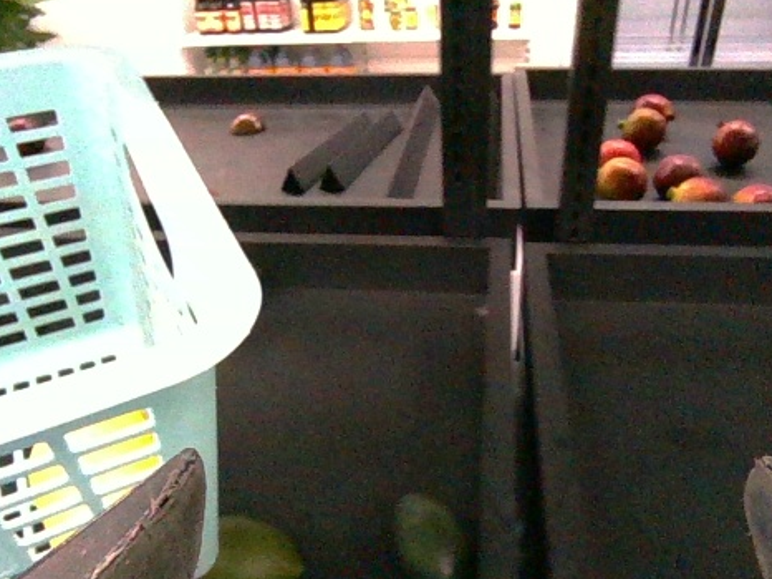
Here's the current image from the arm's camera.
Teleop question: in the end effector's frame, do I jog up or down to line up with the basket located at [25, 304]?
Down

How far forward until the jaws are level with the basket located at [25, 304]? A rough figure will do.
Roughly 29 centimeters

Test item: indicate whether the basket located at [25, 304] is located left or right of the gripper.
Left

